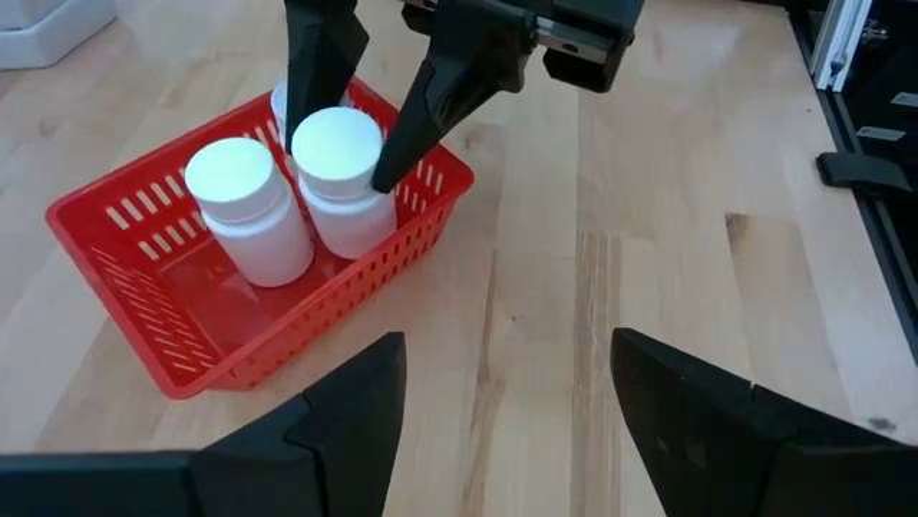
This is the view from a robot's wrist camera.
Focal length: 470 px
To align with the gripper, the red basket at [215, 329] must be shifted in the image frame to the right.
The vertical direction in the image that takes the gripper toward the bottle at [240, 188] is up.
Shifting the bottle at [240, 188] onto where the red basket at [215, 329] is means going, along the camera's axes, 0.033 m to the left, 0.063 m down and 0.042 m forward.
The answer for where the red basket at [215, 329] is vertically in the image relative to the round cap at [339, 135] is down.
The gripper is, relative to the round cap at [339, 135] in this image, on the right.
